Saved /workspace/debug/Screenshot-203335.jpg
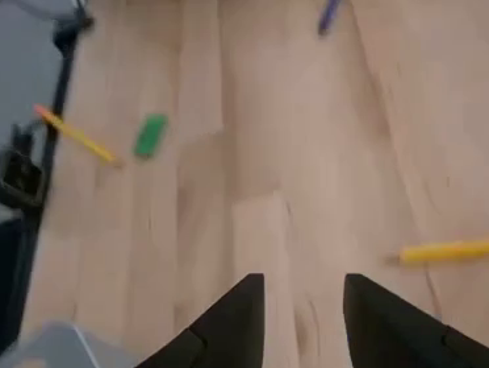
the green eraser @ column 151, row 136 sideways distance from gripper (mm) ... 129 left
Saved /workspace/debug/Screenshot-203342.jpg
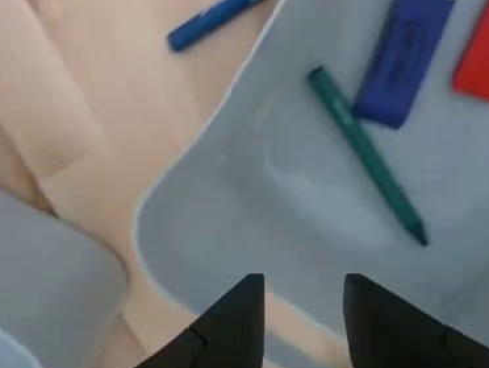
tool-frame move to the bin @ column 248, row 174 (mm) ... 21 left, then 7 up, then 90 forward
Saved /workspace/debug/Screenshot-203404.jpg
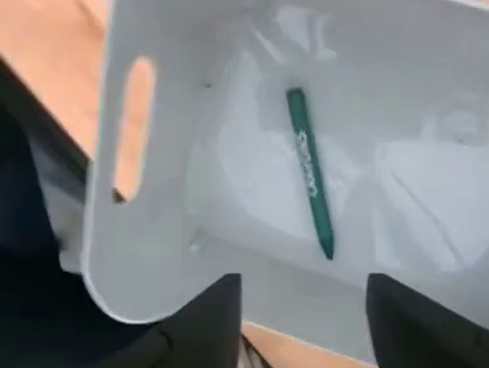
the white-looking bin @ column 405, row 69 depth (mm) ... 184
